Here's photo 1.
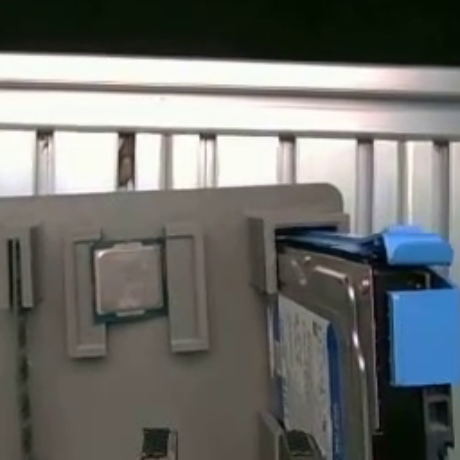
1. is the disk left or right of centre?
right
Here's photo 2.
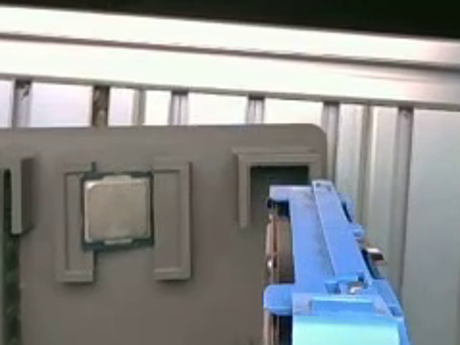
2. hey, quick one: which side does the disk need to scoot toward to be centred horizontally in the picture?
left
